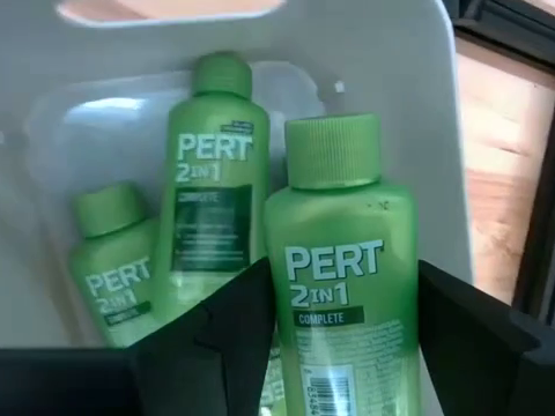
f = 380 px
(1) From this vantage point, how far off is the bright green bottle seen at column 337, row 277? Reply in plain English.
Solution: The estimated depth of the bright green bottle seen at column 337, row 277 from the camera is 8.2 cm.
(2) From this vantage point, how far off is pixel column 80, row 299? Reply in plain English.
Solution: The estimated depth of pixel column 80, row 299 from the camera is 16.2 cm.
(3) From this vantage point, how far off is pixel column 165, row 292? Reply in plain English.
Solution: The estimated depth of pixel column 165, row 292 from the camera is 12.8 cm.
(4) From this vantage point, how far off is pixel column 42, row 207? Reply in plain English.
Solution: The estimated depth of pixel column 42, row 207 from the camera is 15.3 cm.
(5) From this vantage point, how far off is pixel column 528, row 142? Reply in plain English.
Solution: The estimated depth of pixel column 528, row 142 from the camera is 22.1 cm.
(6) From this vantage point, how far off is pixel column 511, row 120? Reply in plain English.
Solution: The estimated depth of pixel column 511, row 120 from the camera is 21.5 cm.
